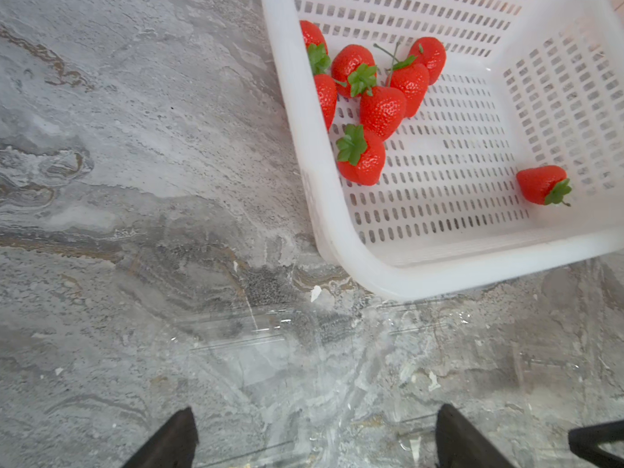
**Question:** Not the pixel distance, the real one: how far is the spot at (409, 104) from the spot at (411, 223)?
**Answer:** 102 mm

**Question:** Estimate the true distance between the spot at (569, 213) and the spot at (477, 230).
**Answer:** 103 mm

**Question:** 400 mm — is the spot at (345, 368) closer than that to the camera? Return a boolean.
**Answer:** True

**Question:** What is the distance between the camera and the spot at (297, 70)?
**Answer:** 146 mm

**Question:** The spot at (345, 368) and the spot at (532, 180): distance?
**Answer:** 264 mm

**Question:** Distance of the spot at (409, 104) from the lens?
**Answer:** 281 mm

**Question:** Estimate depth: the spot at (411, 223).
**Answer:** 273 mm

